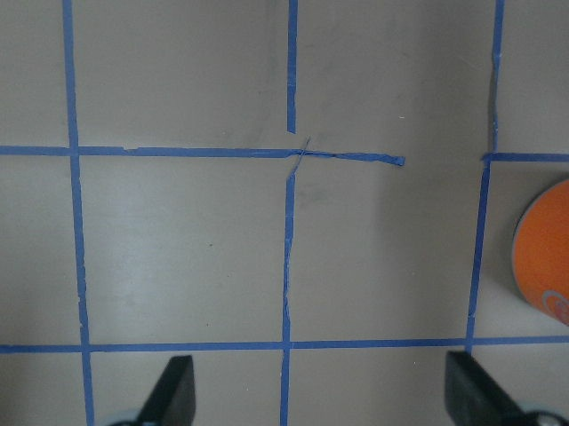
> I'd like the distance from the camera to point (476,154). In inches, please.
19.7 inches, roughly.
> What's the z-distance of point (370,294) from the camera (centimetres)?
It's about 52.2 centimetres away.
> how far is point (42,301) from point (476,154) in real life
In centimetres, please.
About 55.3 centimetres, straight-line.
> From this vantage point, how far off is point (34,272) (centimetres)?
It's 48.8 centimetres away.
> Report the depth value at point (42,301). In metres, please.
0.495 metres.
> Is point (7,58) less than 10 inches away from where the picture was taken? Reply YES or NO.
NO
